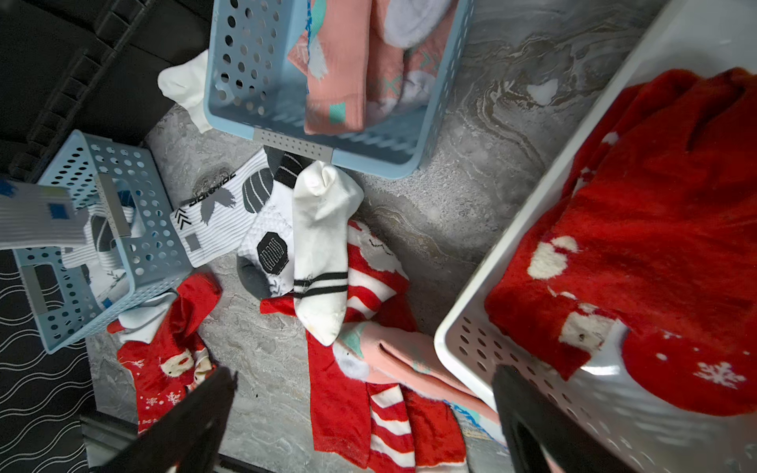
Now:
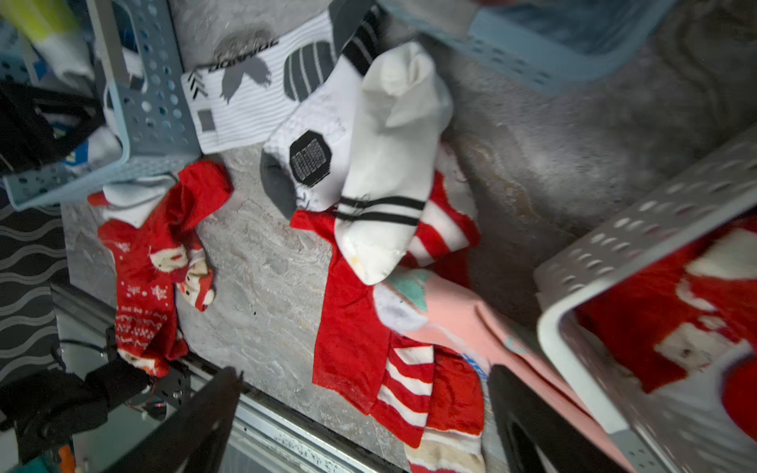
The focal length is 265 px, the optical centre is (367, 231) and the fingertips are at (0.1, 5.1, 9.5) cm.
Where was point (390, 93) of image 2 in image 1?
[316, 194]
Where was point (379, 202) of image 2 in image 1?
[316, 279]
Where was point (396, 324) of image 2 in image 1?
[351, 373]
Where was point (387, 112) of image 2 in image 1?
[315, 209]
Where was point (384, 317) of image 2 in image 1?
[344, 370]
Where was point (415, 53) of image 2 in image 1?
[323, 166]
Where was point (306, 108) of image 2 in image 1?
[262, 217]
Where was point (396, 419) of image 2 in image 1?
[389, 465]
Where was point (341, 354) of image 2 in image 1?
[333, 414]
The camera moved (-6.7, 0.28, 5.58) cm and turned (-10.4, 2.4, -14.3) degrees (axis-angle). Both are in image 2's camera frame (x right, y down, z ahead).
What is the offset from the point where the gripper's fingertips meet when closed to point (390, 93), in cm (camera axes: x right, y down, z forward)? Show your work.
Match in image 1: (316, 194)
Lens distortion: small
Without the rotation = (316, 194) rotated by (10.4, -2.4, 14.3) degrees = (319, 129)
Shift in x = 319 − 390 = -71 px
Pixels from centre = 319 − 367 = -48 px
Depth = (focal length × move right − pixels from centre × move ahead) ÷ shift = (265 × (-6.7) − (-48) × 5.58) ÷ (-71) = (-1775.5 − (-267.84)) ÷ (-71) = -1507.66 ÷ (-71) = 21.2 cm
Right of the camera ≈ 1.9 cm
Down from the camera ≈ -10.3 cm
From the fingertips = (right, down, depth) − fingertips = (1.9, -10.3, 21.2) − (0.1, 5.1, 9.5) = (1.8, -15.4, 11.7) cm
Between the fingers? no
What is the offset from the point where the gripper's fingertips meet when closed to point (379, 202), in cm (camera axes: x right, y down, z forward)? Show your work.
Match in image 1: (316, 279)
Lens distortion: small
Without the rotation = (316, 279) rotated by (10.4, -2.4, 14.3) degrees = (301, 216)
Shift in x = 301 − 379 = -78 px
Pixels from centre = 301 − 367 = -66 px
Depth = (focal length × move right − pixels from centre × move ahead) ÷ shift = (265 × (-6.7) − (-66) × 5.58) ÷ (-78) = (-1775.5 − (-368.28)) ÷ (-78) = -1407.22 ÷ (-78) = 18.0 cm
Right of the camera = (x − centre x) × depth ÷ focal length = (379 − 367) × 18.0 ÷ 265 = 0.8 cm
Down from the camera = (y − centre y) × depth ÷ focal length = (202 − 231) × 18.0 ÷ 265 = -2.0 cm
From the fingertips = (right, down, depth) − fingertips = (0.8, -2.0, 18.0) − (0.1, 5.1, 9.5) = (0.7, -7.1, 8.5) cm
Between the fingers? no
